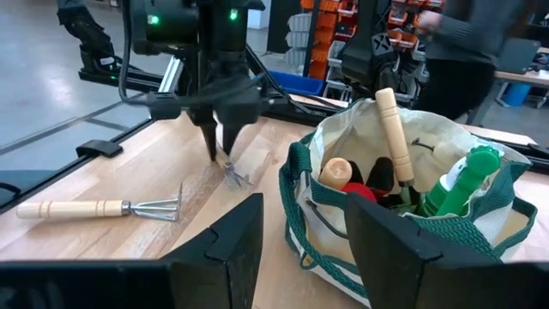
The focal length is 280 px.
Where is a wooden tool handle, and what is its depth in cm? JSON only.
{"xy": [386, 101], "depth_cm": 25.9}
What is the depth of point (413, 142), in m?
0.28
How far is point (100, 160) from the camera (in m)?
0.38
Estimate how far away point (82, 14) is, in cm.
56.2
